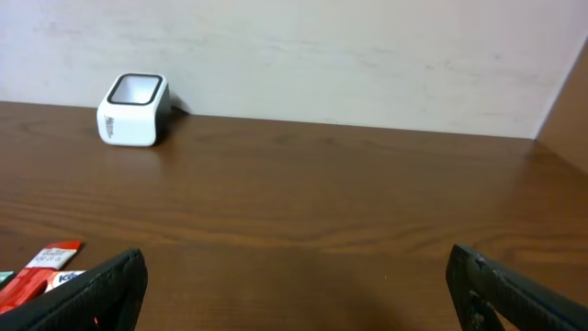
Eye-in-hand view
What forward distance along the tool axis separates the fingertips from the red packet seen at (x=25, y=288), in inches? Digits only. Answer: 4.3
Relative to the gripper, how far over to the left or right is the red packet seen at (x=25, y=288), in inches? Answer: 8.8 to the left
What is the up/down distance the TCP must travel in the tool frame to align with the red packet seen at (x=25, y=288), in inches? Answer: 4.9 down
